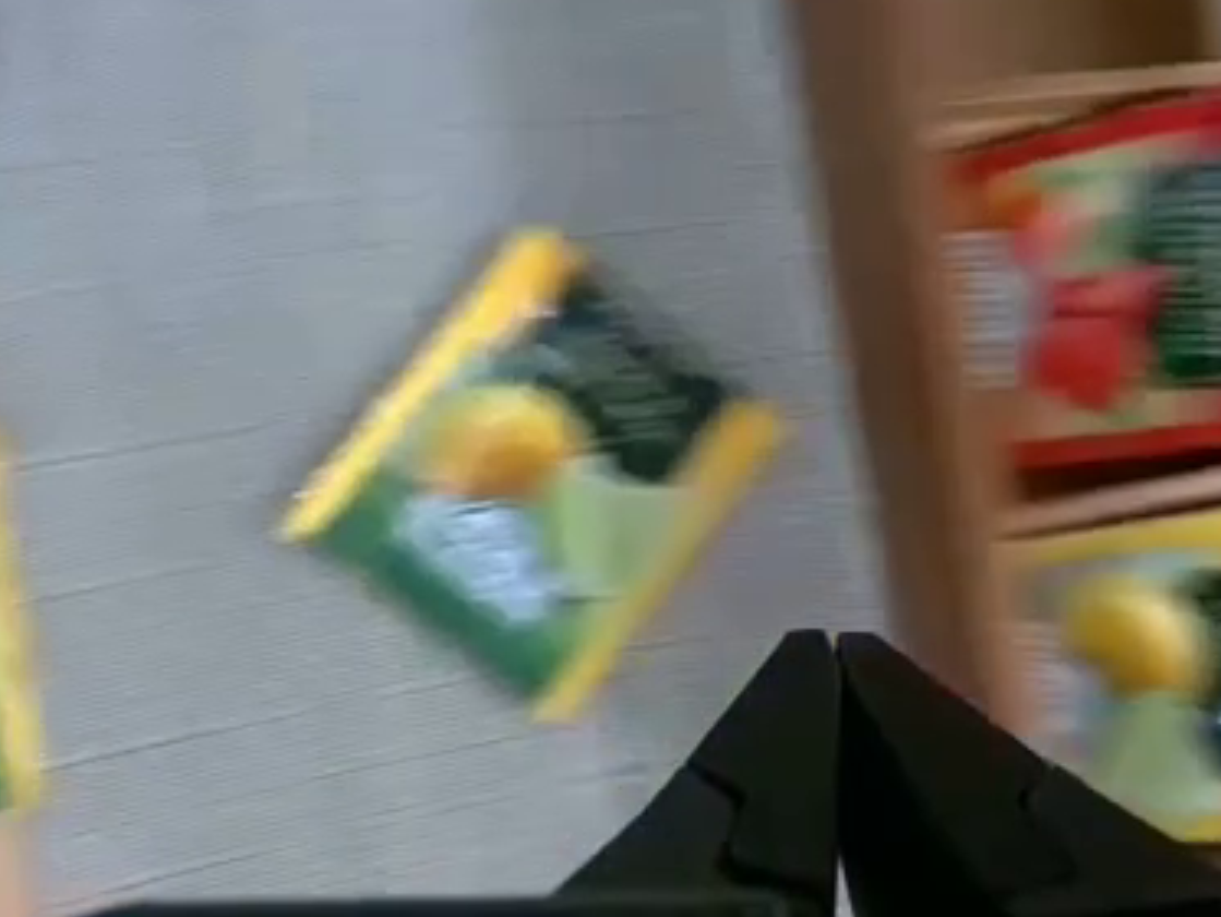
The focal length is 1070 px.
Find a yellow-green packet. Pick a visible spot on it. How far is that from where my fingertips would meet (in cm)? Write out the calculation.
Where the fingertips would meet: pixel (845, 674), depth ~ 10.9 cm
Yellow-green packet: pixel (528, 473), depth ~ 21.6 cm
Ahead = object depth - fingertip depth = 21.6 - 10.9 = 10.7 cm
Right of the fingertips ~ -5.4 cm
Down from the fingertips ~ -2.2 cm
Distance = sqrt(ahead**2 + right**2 + down**2) = sqrt(10.7**2 + (-5.4)**2 + (-2.2)**2) = 12.2 cm
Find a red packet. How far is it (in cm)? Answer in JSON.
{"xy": [1193, 243], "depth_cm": 19.6}
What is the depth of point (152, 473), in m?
0.20
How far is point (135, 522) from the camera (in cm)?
19.8
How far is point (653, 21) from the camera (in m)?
0.23
